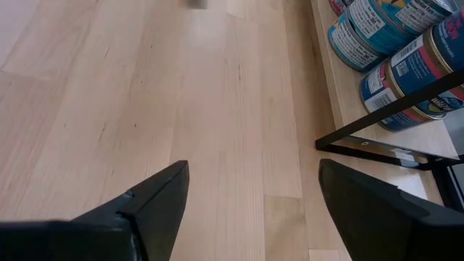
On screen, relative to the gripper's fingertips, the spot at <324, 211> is lower.
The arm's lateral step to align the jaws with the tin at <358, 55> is 14 cm right.
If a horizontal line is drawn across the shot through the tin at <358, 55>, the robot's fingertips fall below it.
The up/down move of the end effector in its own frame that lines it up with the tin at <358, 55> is 4 cm up.
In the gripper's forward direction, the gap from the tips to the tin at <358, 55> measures 20 cm.
